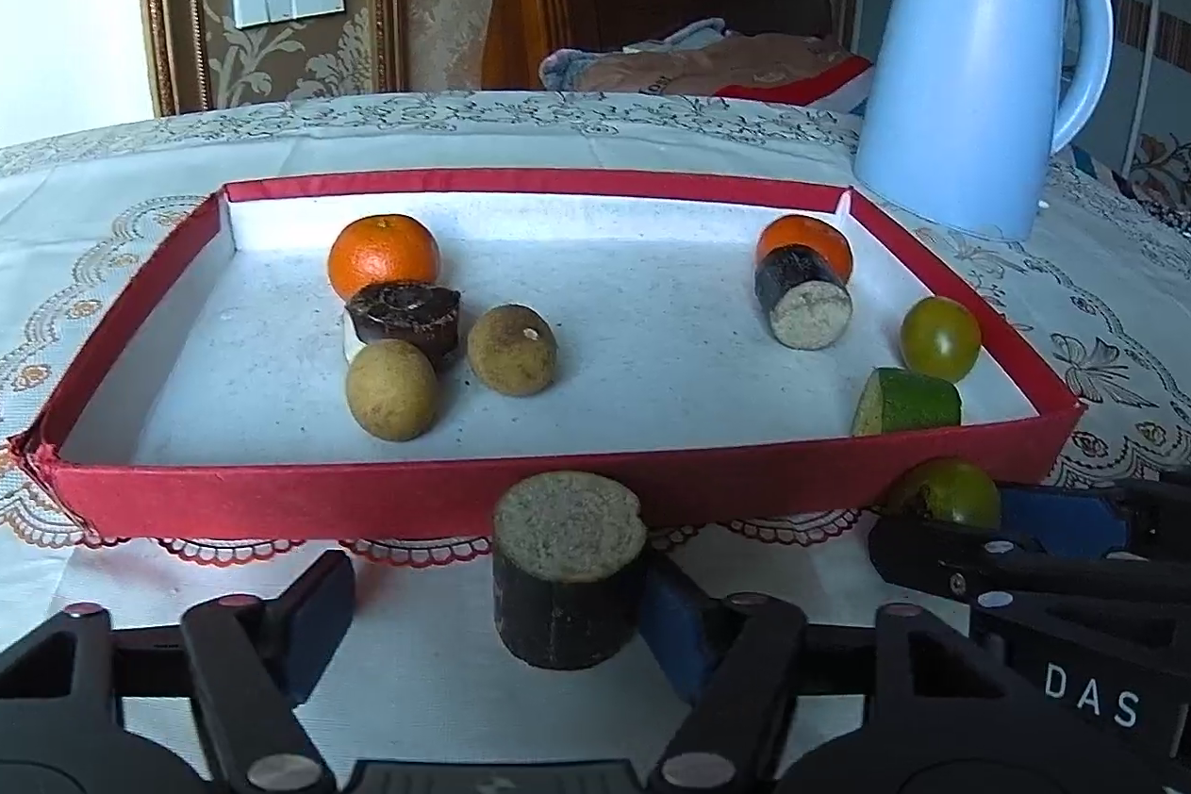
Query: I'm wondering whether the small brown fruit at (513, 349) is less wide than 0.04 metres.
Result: yes
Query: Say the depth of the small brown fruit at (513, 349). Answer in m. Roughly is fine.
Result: ~0.22 metres
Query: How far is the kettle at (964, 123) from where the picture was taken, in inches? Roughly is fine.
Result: ~14 inches
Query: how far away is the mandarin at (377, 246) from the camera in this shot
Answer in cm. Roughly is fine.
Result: ~25 centimetres
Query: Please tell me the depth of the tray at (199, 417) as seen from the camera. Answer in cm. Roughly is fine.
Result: ~22 centimetres
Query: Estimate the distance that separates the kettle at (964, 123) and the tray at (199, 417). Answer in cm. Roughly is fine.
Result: ~47 centimetres
